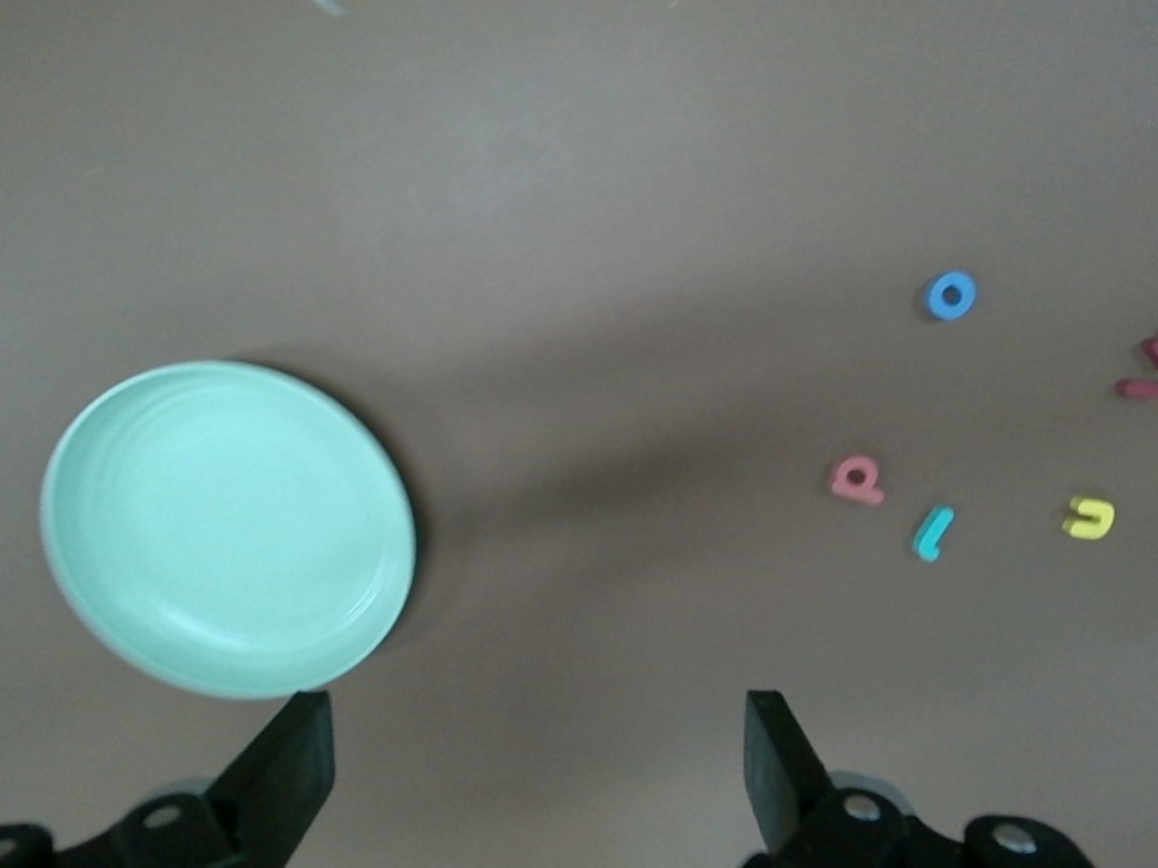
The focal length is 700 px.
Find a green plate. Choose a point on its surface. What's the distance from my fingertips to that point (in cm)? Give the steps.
Where the fingertips would meet: pixel (540, 706), depth: about 16.4 cm
Green plate: pixel (227, 519), depth: about 39.9 cm
Forward = object depth - fingertip depth = 39.9 - 16.4 = 23.5 cm
Right of the fingertips: about -19.4 cm
Down from the fingertips: about -1.8 cm
Distance = sqrt(forward^2 + right^2 + down^2) = sqrt(23.5^2 + (-19.4)^2 + (-1.8)^2) = 30.5 cm
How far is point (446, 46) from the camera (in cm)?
34.3
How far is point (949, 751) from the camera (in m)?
0.461
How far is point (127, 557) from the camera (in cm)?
39.8
